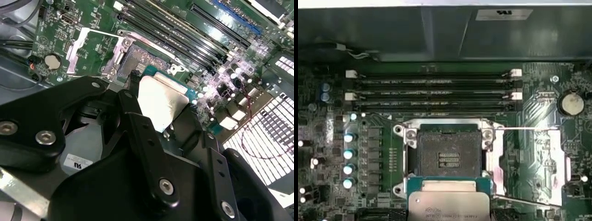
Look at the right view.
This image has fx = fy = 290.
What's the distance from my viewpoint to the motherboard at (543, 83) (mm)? around 277 mm
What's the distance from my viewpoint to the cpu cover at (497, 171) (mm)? around 259 mm
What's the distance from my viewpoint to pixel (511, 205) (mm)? around 269 mm
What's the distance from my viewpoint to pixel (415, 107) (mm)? around 271 mm
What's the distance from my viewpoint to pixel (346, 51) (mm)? around 236 mm
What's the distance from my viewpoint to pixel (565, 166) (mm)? around 218 mm
